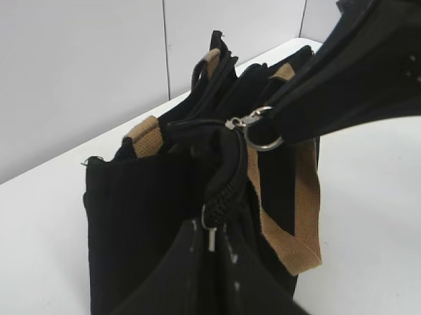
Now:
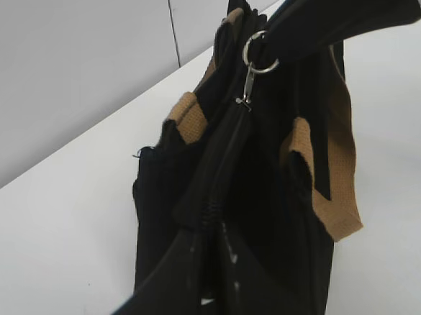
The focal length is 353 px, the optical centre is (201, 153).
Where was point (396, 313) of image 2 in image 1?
out of view
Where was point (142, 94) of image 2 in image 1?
[129, 121]
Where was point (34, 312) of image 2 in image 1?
out of view
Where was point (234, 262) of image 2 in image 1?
on the gripper
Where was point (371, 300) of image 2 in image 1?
out of view
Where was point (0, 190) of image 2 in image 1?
out of view
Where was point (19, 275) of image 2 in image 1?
out of view
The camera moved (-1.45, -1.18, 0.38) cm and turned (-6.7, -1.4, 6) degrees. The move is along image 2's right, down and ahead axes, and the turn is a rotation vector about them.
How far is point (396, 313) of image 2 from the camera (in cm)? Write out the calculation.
Same point in image 1: out of view, so can't triangulate
Estimated depth ~ 28.1 cm
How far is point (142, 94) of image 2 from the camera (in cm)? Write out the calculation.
Same point in image 1: (129, 121)
Lens distortion: small
Corrected for the turn = (129, 121) rotated by (6.7, 1.4, -6) degrees = (132, 86)
Disparity in x = 132 - 142 = -10 px
Pixels from centre = 132 - 201 = -69 px
Depth = (focal length * move right - pixels from centre * move ahead) / disparity = (353 * (-1.45) - (-69) * 0.38) / (-10) = (-511.85 - (-26.22)) / (-10) = -485.63 / (-10) = 48.6 cm
